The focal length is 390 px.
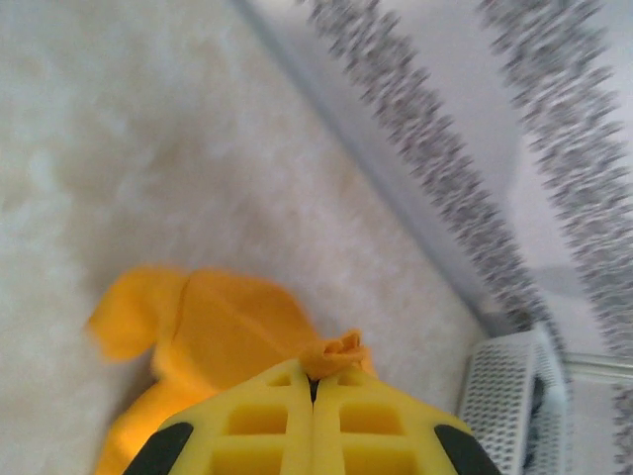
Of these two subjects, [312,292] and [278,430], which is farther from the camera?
[312,292]

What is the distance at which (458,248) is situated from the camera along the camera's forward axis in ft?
1.902

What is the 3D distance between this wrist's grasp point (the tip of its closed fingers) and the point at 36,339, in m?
0.197

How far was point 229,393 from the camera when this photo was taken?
75 mm

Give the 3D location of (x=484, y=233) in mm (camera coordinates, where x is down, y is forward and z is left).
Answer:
(-11, 532, -239)

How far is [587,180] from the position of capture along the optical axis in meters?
0.402

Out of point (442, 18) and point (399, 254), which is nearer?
point (442, 18)

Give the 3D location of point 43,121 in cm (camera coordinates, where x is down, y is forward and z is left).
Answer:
(-7.0, 22.6, 15.7)

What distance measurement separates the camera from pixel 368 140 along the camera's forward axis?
45.3 centimetres

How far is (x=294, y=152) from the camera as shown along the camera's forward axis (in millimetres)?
379

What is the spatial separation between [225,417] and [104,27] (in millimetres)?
283

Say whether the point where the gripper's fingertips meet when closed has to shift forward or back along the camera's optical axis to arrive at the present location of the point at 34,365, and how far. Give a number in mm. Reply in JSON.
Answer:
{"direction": "forward", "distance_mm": 119}

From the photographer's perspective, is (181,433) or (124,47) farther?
(124,47)

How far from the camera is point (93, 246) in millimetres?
240

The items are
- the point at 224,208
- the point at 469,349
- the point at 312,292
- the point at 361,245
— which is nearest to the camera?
the point at 224,208

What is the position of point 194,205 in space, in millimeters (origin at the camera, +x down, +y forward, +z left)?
(-27, 295, 88)

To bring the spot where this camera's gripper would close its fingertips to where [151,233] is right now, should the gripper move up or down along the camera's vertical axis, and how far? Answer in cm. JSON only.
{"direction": "up", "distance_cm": 4.0}

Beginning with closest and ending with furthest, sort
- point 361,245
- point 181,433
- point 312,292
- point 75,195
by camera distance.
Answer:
point 181,433
point 75,195
point 312,292
point 361,245

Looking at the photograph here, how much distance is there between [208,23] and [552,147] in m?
0.344

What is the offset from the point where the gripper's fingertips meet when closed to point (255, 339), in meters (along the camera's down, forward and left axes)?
(0.016, 0.104, 0.028)

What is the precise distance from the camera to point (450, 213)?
0.520m

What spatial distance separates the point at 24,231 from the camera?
0.706 feet

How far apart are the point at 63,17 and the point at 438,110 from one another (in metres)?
0.323

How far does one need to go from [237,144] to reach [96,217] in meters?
0.132

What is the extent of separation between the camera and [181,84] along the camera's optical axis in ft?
0.968

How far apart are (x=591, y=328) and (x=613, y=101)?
0.460 meters

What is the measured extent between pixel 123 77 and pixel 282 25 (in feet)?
0.564
